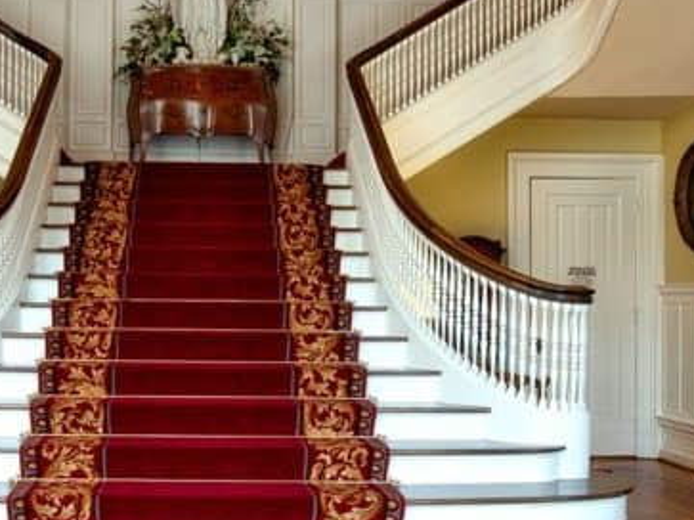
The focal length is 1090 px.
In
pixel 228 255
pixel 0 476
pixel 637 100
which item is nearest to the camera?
pixel 0 476

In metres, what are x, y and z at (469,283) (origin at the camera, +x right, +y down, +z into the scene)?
(0.57, 0.12, 5.40)

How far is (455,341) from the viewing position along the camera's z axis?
17.9ft

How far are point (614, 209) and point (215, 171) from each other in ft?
11.0

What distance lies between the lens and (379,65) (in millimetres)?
7874

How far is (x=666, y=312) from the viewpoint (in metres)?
8.94

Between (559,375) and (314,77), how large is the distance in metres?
4.82

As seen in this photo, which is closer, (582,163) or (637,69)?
(637,69)

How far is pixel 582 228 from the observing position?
9.11m

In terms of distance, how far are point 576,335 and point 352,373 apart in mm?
1073

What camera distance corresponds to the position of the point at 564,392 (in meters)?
5.03

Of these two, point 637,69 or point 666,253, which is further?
point 666,253

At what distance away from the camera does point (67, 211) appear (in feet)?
22.9

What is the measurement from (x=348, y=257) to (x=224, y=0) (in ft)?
11.0

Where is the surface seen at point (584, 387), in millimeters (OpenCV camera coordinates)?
(1036, 568, 5047)

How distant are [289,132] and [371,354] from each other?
380cm

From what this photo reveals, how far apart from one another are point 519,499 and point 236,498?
3.65ft

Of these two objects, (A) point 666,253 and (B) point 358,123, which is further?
(A) point 666,253

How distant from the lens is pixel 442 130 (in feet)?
25.3

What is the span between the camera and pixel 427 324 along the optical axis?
18.7 feet

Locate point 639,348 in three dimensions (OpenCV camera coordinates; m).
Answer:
(2.28, 0.71, 9.05)

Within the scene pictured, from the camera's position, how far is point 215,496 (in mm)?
4198

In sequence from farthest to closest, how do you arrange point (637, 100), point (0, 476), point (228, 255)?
point (637, 100) → point (228, 255) → point (0, 476)
